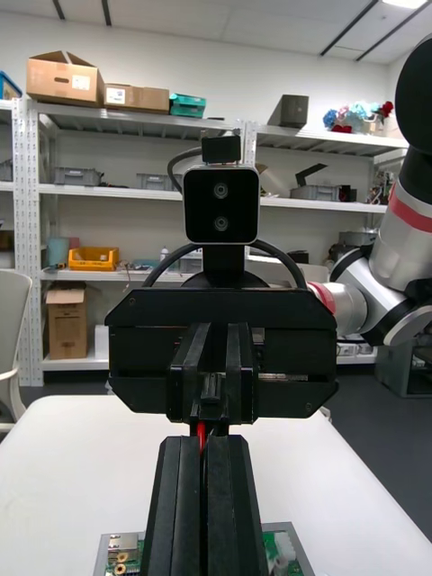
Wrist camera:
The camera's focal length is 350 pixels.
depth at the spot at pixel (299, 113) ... 8.2 feet
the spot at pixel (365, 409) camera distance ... 7.6 feet
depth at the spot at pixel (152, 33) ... 9.1 feet
